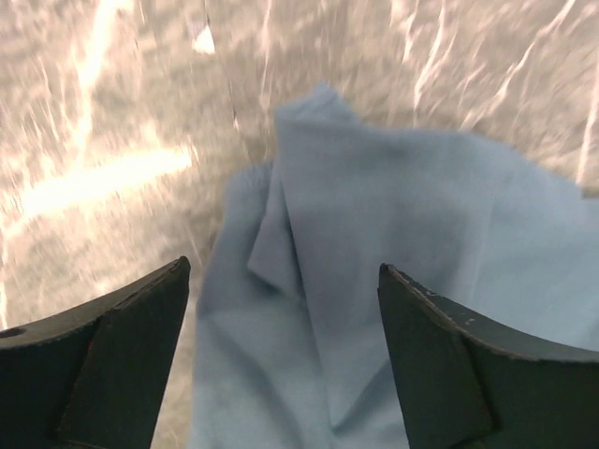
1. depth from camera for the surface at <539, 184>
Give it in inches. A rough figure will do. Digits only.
7
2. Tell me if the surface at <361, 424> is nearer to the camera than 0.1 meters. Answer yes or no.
No.
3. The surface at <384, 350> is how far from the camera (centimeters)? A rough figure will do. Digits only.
18
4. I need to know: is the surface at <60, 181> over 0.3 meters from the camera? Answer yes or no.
No.
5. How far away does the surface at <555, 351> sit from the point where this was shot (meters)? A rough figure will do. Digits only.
0.06
